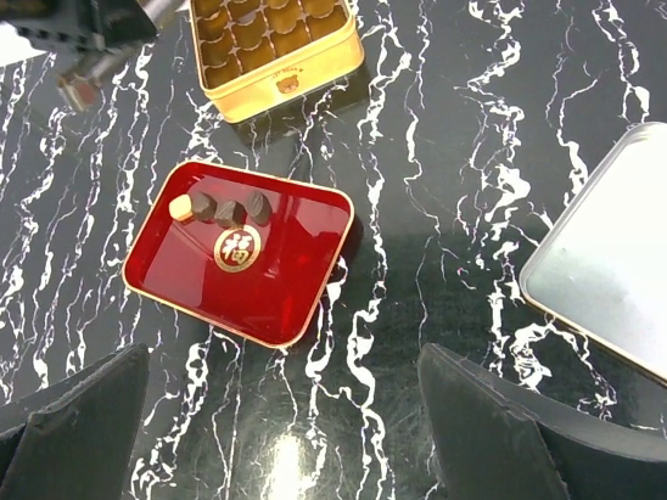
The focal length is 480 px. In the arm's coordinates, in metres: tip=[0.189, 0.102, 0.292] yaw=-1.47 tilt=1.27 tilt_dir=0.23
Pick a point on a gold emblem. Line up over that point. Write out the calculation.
Gold emblem: at (237, 247)
Going straight down, the gripper lands at: (415, 432)
Gap right in the image: about -0.166 m
Gap up in the image: about 0.199 m
Image right, in the arm's axes = (cos(yaw), sin(yaw)) = (cos(-1.47), sin(-1.47)) = (0.101, -0.995)
Image up, in the arm's axes = (-sin(yaw), cos(yaw)) = (0.995, 0.101)
Move = gap right * image right + gap up * image up = -0.166 * (0.101, -0.995) + 0.199 * (0.995, 0.101) = (0.181, 0.185) m
New position = tip + move = (0.189, 0.102) + (0.181, 0.185) = (0.370, 0.287) m
Distance to move = sqrt(0.181^2 + 0.185^2) = 0.259 m
Lined up already (within 0.02 m)? 0.259 >= 0.02, so no
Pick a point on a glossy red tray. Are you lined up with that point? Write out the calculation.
Glossy red tray: at (259, 292)
Going straight down, the gripper lands at: (415, 432)
Gap right in the image: about -0.140 m
Gap up in the image: about 0.144 m
Image right, in the arm's axes = (cos(yaw), sin(yaw)) = (cos(-1.47), sin(-1.47)) = (0.101, -0.995)
Image up, in the arm's axes = (-sin(yaw), cos(yaw)) = (0.995, 0.101)
Move = gap right * image right + gap up * image up = -0.140 * (0.101, -0.995) + 0.144 * (0.995, 0.101) = (0.129, 0.154) m
New position = tip + move = (0.189, 0.102) + (0.129, 0.154) = (0.318, 0.256) m
Distance to move = sqrt(0.129^2 + 0.154^2) = 0.201 m
Lined up (within 0.02 m)? 0.201 >= 0.02, so no
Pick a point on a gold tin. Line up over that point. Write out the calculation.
Gold tin: at (300, 52)
Going straight down, the gripper lands at: (415, 432)
Gap right in the image: about -0.071 m
Gap up in the image: about 0.385 m
Image right, in the arm's axes = (cos(yaw), sin(yaw)) = (cos(-1.47), sin(-1.47)) = (0.101, -0.995)
Image up, in the arm's axes = (-sin(yaw), cos(yaw)) = (0.995, 0.101)
Move = gap right * image right + gap up * image up = -0.071 * (0.101, -0.995) + 0.385 * (0.995, 0.101) = (0.376, 0.110) m
New position = tip + move = (0.189, 0.102) + (0.376, 0.110) = (0.565, 0.212) m
Distance to move = sqrt(0.376^2 + 0.110^2) = 0.392 m
Lined up already (within 0.02 m)? 0.392 >= 0.02, so no
